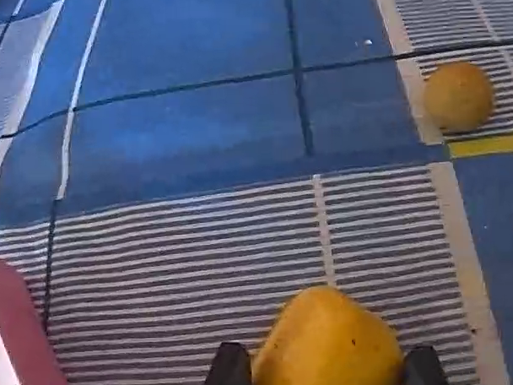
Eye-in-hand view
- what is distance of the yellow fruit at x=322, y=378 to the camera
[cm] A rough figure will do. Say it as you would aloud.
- eleven centimetres
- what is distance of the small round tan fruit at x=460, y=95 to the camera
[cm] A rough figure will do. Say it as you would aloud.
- sixteen centimetres
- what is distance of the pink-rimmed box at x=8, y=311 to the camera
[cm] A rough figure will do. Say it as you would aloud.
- thirteen centimetres
